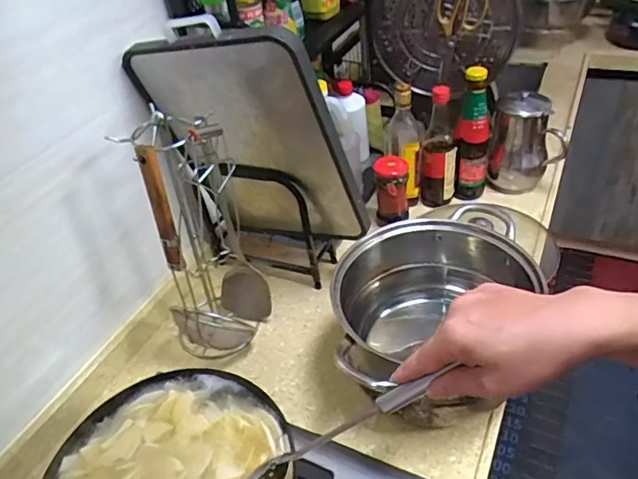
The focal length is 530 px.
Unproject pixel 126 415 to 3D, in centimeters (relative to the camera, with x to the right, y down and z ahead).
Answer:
(-23.7, 21.6, 65.3)

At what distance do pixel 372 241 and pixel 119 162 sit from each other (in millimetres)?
399

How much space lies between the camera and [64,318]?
79.3 cm

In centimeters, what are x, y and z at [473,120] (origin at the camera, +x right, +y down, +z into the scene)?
(30.2, -23.3, 103.5)

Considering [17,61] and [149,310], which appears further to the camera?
[149,310]

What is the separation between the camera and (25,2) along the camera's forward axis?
63.5 centimetres

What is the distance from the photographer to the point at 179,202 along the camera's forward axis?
2.441 feet

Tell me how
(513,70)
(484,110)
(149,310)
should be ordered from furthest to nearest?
(513,70) > (484,110) > (149,310)

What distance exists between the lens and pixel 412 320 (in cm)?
86.3

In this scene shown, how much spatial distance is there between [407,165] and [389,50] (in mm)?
294

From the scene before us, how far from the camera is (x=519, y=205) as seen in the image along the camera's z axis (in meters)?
1.15

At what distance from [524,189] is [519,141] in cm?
10.8

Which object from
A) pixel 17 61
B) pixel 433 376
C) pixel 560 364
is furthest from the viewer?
pixel 17 61

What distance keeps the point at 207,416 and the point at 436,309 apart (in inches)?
15.85

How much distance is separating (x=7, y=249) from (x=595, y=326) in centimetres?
67.4

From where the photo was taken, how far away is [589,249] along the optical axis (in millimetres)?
2259

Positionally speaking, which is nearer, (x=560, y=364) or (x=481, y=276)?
(x=560, y=364)

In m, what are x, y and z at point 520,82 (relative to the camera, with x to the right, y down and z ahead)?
(0.680, -0.529, 1.793)

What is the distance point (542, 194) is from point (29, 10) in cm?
99.3

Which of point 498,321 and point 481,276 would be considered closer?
point 498,321

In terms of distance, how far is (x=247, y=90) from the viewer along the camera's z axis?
745 mm

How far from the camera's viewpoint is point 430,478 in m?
0.68

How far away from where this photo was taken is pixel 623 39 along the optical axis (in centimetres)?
158.5
